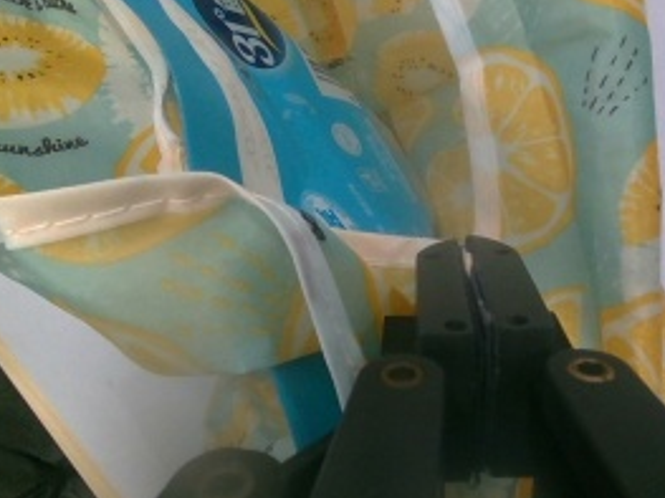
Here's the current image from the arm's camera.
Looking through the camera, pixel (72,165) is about 114 millimetres away.
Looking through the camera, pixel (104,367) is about 362 millimetres away.
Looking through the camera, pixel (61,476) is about 546 millimetres away.
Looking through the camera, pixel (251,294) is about 97 millimetres away.
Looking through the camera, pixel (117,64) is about 126 millimetres away.
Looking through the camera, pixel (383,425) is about 62 millimetres away.
